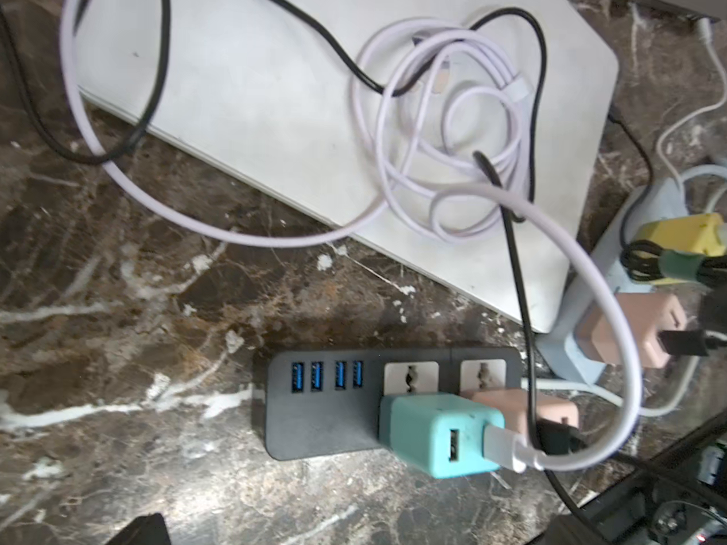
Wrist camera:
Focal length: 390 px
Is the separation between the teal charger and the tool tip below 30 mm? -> no
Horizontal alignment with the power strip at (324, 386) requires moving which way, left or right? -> left
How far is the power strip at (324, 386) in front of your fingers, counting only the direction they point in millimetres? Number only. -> 90
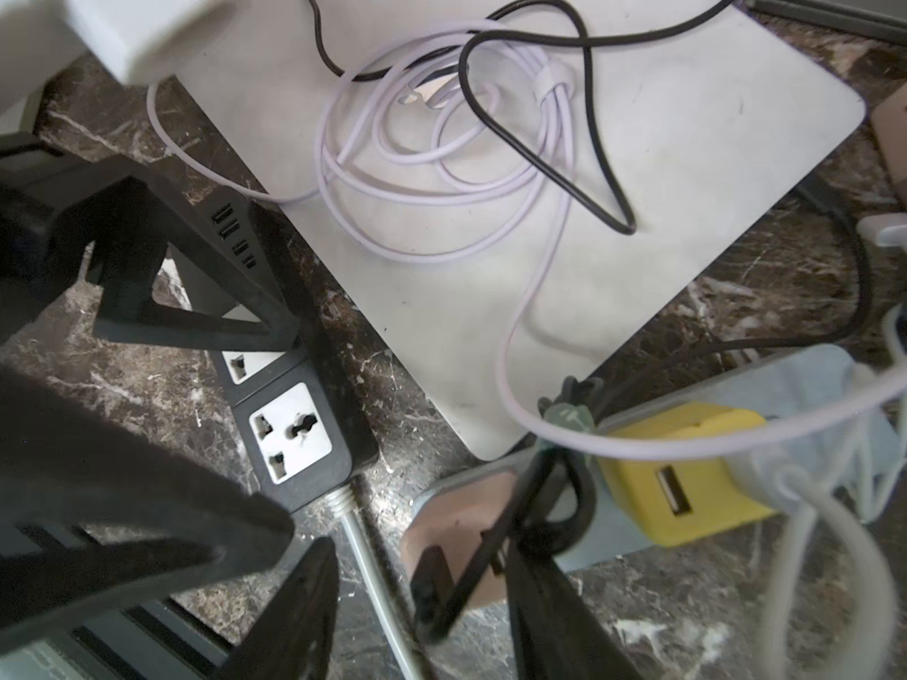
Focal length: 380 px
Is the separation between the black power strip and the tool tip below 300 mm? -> yes
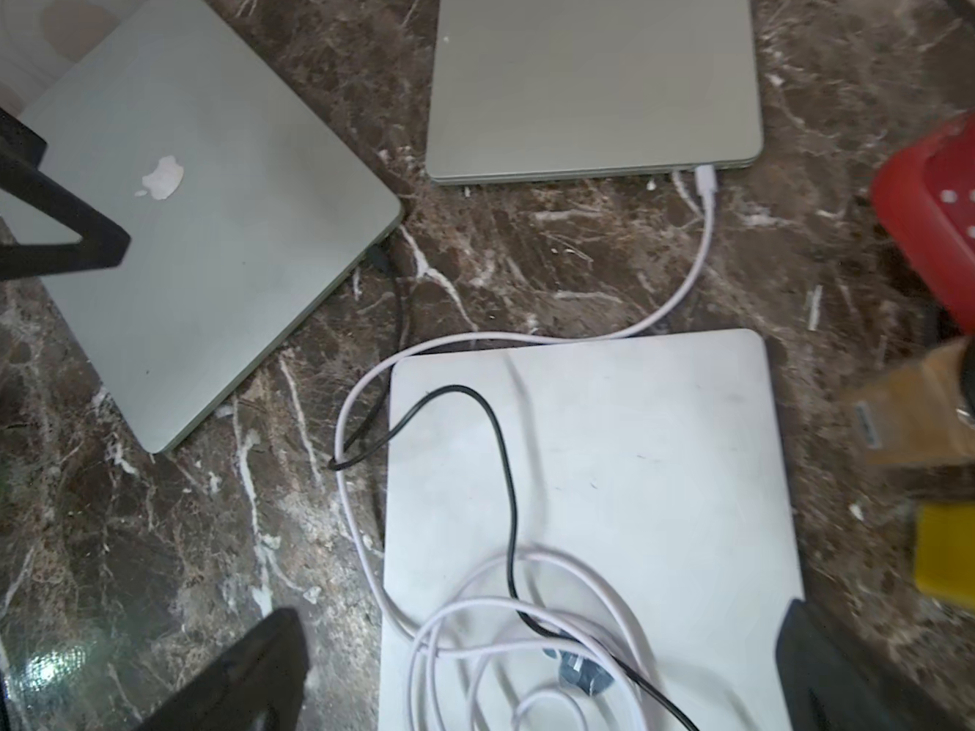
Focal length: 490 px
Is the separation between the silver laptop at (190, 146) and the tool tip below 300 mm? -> no
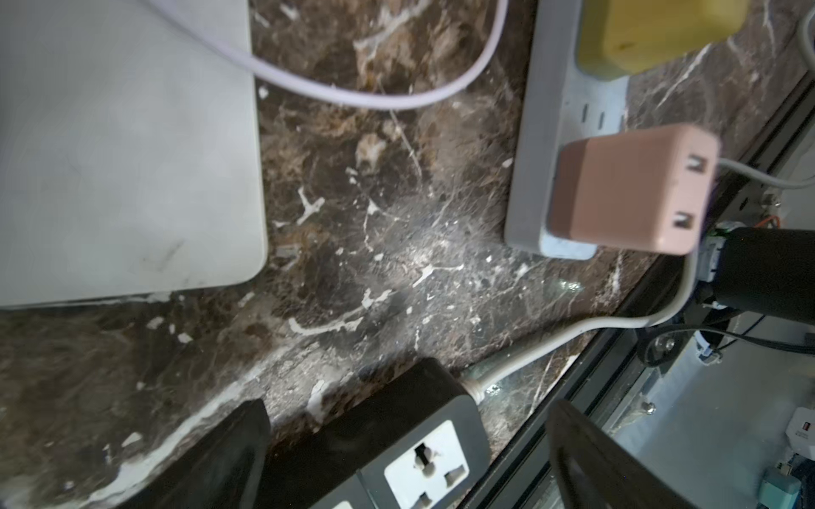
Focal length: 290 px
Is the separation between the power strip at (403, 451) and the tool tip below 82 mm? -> yes
